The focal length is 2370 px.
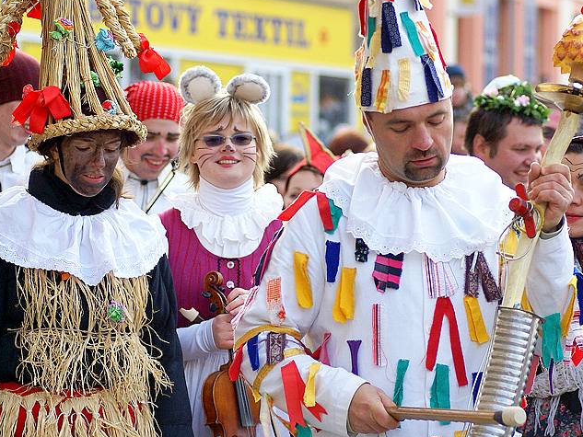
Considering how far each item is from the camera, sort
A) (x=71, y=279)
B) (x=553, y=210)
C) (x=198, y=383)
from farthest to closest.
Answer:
(x=198, y=383) → (x=71, y=279) → (x=553, y=210)

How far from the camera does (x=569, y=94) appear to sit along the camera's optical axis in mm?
5903

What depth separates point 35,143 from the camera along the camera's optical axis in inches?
284

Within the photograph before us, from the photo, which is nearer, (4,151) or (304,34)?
(4,151)

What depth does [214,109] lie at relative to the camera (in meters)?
9.56

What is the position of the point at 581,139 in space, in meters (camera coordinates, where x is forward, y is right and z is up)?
(8.40, 1.03, 0.28)

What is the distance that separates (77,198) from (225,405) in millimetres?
1559

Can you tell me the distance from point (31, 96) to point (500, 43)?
37.9m

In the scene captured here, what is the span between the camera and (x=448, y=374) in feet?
20.2

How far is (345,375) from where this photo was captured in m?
6.06

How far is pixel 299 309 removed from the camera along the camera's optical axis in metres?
6.41

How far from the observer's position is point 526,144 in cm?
1065

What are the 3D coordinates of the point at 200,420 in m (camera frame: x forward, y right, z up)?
(8.95, -0.35, -0.77)

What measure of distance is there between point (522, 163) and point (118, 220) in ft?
11.6

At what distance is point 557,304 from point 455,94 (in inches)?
353

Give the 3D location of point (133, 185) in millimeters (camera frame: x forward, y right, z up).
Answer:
(10863, -727, 152)

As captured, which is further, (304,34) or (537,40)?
(537,40)

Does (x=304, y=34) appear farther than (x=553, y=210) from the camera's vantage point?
Yes

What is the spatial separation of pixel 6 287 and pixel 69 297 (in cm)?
20

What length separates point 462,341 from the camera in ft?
20.3

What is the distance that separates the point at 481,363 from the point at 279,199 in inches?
146

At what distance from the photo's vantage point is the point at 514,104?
427 inches

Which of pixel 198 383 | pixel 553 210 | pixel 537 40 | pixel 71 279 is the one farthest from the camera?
pixel 537 40
